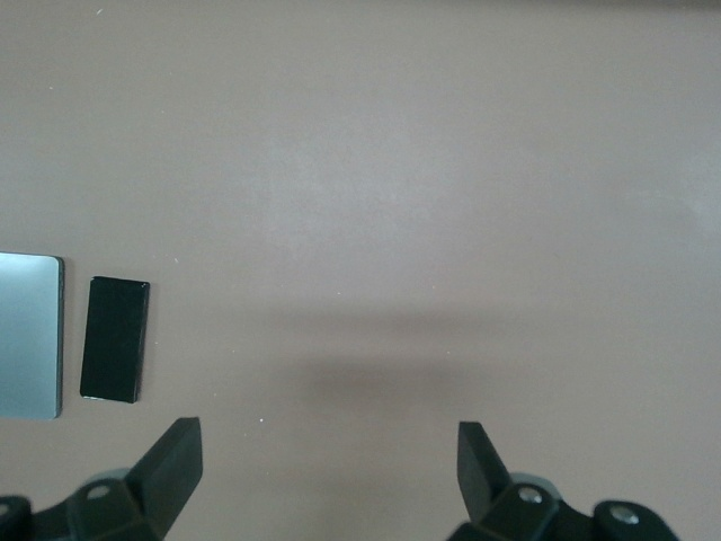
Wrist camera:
Distance (the phone at (114, 338), point (418, 282)) (cm): 39.4
Euclidean distance point (325, 428) to point (626, 274) (cm): 44.0
camera range to the phone at (114, 338) (cm): 55.1
measured depth of point (162, 345) (cm): 56.1
